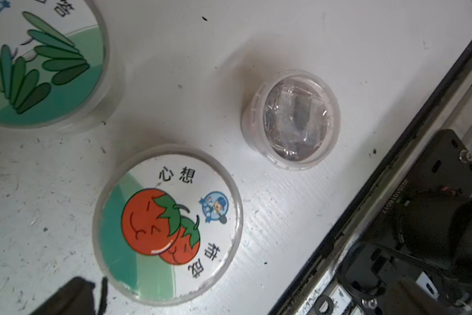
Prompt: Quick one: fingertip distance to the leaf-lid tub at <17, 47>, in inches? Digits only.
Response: 6.0

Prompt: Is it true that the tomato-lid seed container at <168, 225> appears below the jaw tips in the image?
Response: no

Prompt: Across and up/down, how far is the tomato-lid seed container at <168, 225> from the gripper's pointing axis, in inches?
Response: left 1.6, then down 1.4

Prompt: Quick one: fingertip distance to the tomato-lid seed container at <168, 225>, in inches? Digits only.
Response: 3.3

